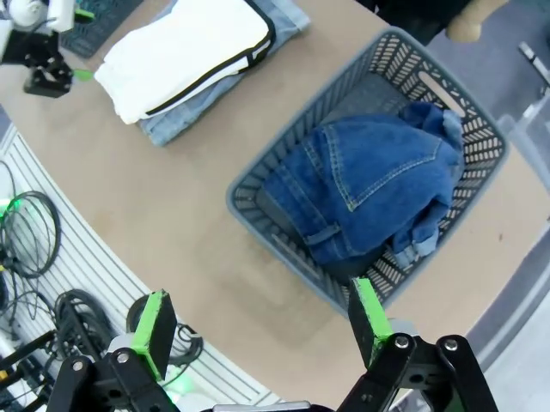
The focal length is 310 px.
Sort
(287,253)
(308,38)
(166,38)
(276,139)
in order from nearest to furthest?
(276,139) < (287,253) < (166,38) < (308,38)

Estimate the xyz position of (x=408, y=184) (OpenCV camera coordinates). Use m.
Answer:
(0.129, -0.029, 0.285)

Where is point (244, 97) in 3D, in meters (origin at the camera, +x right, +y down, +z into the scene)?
(-0.047, -0.179, 0.458)

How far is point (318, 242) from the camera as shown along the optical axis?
1.344 feet

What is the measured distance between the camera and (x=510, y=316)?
4.154ft

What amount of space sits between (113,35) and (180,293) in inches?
19.46

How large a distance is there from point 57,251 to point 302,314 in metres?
0.616

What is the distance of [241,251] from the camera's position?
1.538 feet

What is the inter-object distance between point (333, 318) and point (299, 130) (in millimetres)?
284

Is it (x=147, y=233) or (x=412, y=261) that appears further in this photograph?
(x=147, y=233)

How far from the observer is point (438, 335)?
17.69 inches

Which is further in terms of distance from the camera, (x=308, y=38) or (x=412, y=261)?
(x=308, y=38)

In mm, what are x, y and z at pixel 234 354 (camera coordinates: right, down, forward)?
(-67, 231, 477)

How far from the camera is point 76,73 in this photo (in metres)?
0.313

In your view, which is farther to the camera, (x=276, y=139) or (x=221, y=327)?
(x=221, y=327)

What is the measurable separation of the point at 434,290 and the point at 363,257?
140 millimetres

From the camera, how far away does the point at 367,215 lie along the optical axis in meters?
0.325

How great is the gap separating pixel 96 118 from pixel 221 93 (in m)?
0.243

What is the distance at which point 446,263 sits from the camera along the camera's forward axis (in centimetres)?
44.5

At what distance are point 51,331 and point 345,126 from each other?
801 millimetres

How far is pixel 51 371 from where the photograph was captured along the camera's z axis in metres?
0.665

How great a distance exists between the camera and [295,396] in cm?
47.3

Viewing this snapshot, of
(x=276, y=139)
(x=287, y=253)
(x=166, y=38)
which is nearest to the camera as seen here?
(x=276, y=139)
